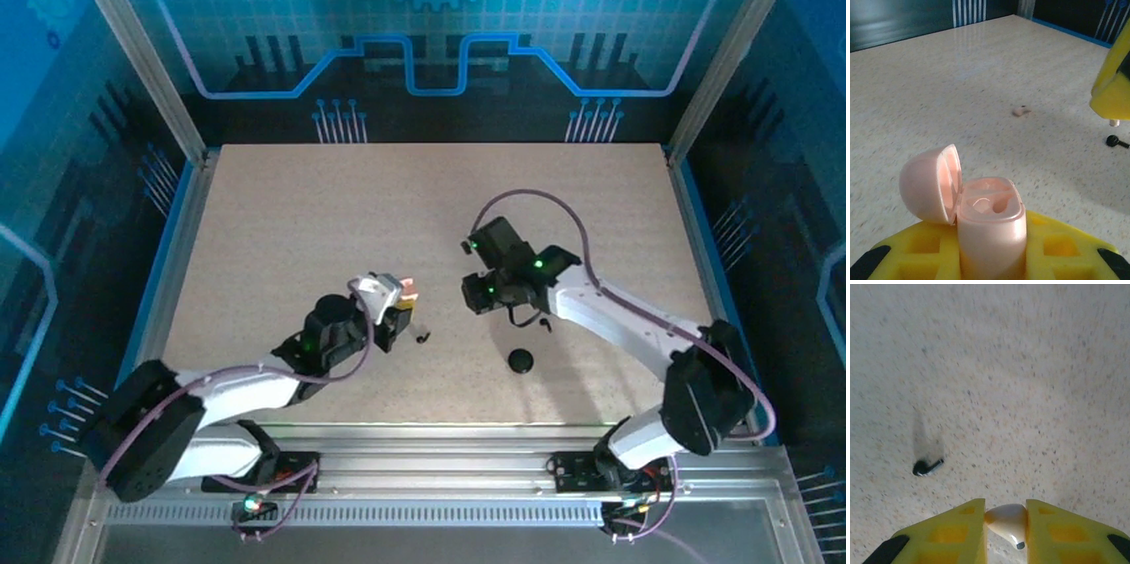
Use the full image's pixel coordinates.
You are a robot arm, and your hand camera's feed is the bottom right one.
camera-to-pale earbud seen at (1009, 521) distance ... 81 millimetres
